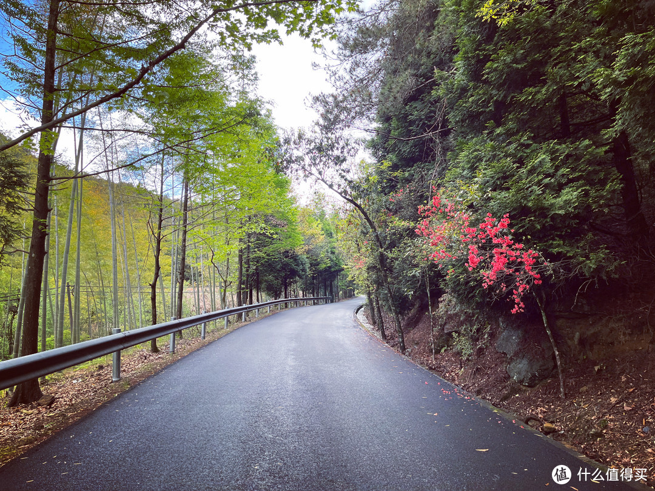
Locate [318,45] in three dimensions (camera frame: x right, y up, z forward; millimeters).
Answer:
(-125, 2830, 4359)

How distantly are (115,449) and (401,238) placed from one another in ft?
28.6

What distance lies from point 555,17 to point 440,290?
6.37 meters

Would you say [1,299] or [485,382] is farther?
[1,299]

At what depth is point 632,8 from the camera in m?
3.35

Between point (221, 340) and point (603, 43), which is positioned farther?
point (221, 340)

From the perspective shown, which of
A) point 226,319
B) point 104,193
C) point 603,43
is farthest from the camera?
point 104,193

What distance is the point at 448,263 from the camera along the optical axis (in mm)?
5348

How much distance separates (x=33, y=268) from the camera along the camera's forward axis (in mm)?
4285

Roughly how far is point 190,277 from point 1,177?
2085 centimetres

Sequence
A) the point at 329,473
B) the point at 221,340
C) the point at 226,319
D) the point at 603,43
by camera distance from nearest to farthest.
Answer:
the point at 329,473 < the point at 603,43 < the point at 221,340 < the point at 226,319

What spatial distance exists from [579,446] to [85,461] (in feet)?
14.0

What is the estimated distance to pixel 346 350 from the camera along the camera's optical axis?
723 cm

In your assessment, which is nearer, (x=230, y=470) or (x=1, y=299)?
(x=230, y=470)

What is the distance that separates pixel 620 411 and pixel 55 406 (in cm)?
649

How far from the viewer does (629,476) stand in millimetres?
2359

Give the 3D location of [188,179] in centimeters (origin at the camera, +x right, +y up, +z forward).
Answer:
(-357, 170, 790)

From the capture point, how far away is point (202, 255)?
18656mm

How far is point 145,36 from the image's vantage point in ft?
12.5

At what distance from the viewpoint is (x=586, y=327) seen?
4164 mm

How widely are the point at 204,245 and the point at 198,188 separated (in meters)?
5.17

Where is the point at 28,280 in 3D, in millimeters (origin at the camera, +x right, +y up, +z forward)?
(-4040, -472, 4164)

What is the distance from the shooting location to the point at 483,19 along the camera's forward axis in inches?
182
